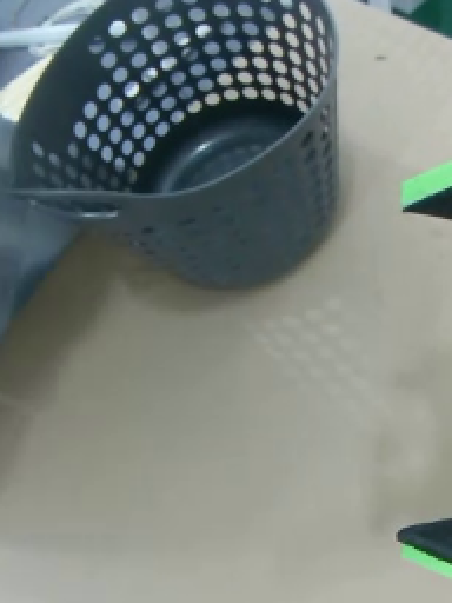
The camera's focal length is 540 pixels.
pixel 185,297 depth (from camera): 51 cm
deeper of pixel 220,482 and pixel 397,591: Pixel 220,482
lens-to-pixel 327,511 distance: 41 cm
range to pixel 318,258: 48 cm
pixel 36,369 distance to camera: 54 cm
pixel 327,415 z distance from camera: 43 cm
